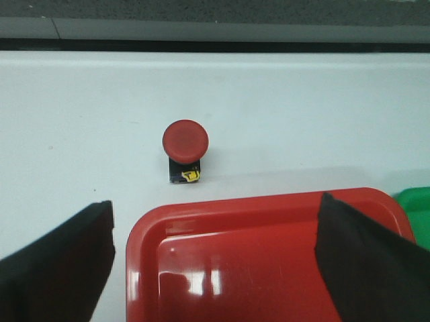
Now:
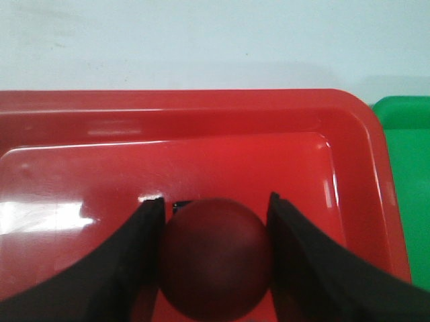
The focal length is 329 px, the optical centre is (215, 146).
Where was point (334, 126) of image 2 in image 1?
[370, 212]
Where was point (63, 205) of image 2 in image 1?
[195, 275]
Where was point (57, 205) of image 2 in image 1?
[192, 275]
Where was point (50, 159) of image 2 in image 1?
[186, 244]
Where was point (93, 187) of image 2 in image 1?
[212, 262]
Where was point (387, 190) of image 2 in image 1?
hidden
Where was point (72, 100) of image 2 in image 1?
[203, 209]
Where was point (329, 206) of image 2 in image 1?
hidden
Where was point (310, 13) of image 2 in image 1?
[342, 132]
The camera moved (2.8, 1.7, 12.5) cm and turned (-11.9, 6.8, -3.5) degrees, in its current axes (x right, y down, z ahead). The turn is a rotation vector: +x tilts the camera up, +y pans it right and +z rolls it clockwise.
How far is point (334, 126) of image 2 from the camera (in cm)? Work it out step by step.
Same point in image 1: (370, 212)
Lens distortion: small
With the camera's turn undone = (370, 212) rotated by (11.9, -6.8, 3.5) degrees = (320, 149)
Disparity in y = 149 - 126 = 23 px
Pixels from centre = 149 - 146 = 3 px
Depth = (focal length * move down - pixels from centre * move ahead) / disparity = (329 * 1.7 - 3 * 12.5) / 23 = (559.3 - 37.5) / 23 = 521.8 / 23 = 22.7 cm
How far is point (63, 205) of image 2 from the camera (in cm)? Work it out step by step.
Same point in image 1: (195, 275)
Lens distortion: small
With the camera's turn undone = (195, 275) rotated by (11.9, -6.8, 3.5) degrees = (152, 200)
Disparity in x = 152 - 63 = 89 px
Pixels from centre = 152 - 215 = -63 px
Depth = (focal length * move right - pixels from centre * move ahead) / disparity = (329 * 2.8 - (-63) * 12.5) / 89 = (921.2 - (-787.5)) / 89 = 1708.7 / 89 = 19.2 cm
